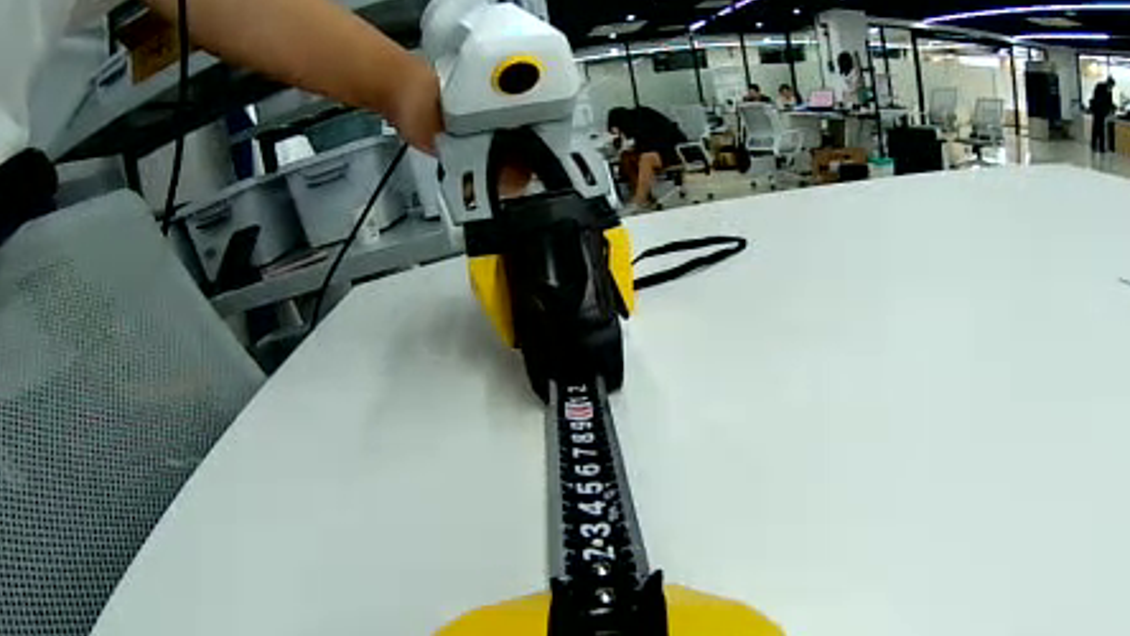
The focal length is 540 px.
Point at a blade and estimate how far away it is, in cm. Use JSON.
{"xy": [599, 560], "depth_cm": 13.0}
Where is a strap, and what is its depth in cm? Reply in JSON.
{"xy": [731, 245], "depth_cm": 42.8}
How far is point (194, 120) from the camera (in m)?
1.158
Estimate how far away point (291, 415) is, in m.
0.267
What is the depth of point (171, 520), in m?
0.178
